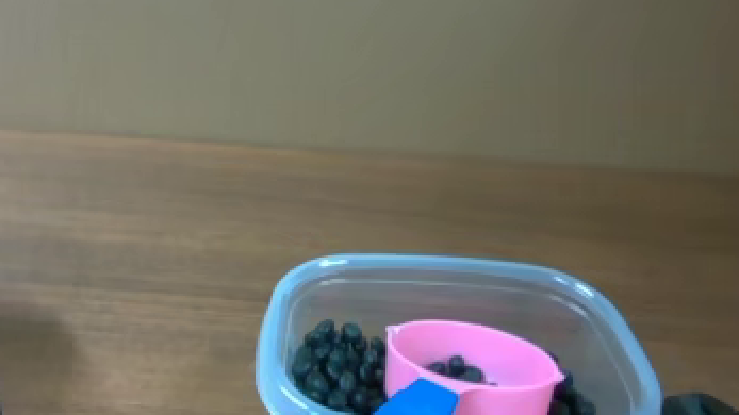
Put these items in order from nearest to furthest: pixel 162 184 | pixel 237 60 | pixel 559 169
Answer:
pixel 162 184, pixel 237 60, pixel 559 169

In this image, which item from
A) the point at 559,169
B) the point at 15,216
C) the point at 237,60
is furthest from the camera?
the point at 559,169

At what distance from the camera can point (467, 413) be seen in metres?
0.270

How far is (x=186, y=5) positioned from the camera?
569mm

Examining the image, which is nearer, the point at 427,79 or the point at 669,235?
the point at 669,235

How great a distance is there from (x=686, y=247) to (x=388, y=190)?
233mm

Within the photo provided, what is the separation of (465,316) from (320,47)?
321 millimetres

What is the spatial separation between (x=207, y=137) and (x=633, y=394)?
45.0cm

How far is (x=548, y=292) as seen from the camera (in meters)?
0.344

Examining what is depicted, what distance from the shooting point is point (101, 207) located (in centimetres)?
50.7

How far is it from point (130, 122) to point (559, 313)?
43.5cm

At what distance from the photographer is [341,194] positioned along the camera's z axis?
560 millimetres

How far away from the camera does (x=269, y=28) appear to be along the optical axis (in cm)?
58.2

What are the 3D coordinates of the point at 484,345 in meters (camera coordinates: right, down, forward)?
(0.054, 0.066, 0.336)

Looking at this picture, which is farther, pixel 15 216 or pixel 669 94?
pixel 669 94

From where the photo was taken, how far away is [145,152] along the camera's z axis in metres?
0.595

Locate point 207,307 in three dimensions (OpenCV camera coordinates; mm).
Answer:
(-98, 60, 415)

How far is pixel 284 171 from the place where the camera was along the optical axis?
58.6 cm

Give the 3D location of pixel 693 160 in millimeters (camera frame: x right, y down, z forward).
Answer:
(303, -45, 659)

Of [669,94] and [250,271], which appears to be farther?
[669,94]

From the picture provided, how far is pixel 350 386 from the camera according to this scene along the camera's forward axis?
311 millimetres

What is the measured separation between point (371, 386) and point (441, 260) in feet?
0.230

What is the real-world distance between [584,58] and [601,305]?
33.9 cm
